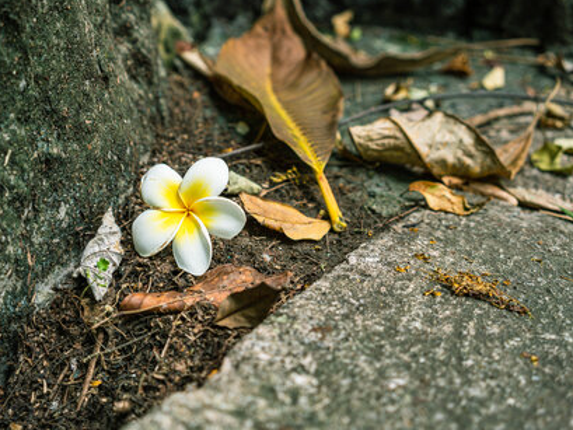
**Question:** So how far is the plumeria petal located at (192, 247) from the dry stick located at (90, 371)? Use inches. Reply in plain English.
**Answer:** Between the plumeria petal located at (192, 247) and the dry stick located at (90, 371), the distance is 3.3in.

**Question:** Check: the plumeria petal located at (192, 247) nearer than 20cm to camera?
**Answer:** nope

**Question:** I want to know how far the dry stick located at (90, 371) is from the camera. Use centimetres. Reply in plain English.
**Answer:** Along the camera's viewing axis, the dry stick located at (90, 371) is 41.1cm out.

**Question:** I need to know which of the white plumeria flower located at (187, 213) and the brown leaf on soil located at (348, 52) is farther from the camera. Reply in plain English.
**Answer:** Between the white plumeria flower located at (187, 213) and the brown leaf on soil located at (348, 52), the object deeper in the scene is the brown leaf on soil.

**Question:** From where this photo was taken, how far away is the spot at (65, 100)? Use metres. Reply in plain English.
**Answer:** Looking through the camera, the spot at (65, 100) is about 0.432m away.

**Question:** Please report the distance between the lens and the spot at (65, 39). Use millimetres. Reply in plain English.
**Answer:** From the viewpoint of this photo, the spot at (65, 39) is 429mm away.

